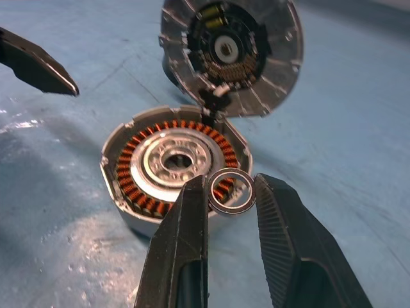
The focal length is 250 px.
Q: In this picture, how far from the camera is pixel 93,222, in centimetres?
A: approximately 15.1 centimetres
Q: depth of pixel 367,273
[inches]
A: approximately 5.5 inches
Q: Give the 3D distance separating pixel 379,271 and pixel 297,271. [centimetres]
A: approximately 11.8 centimetres
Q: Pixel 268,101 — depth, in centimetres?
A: approximately 14.3 centimetres
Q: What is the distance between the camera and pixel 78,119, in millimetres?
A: approximately 206 millimetres
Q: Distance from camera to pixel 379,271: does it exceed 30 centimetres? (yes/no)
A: no
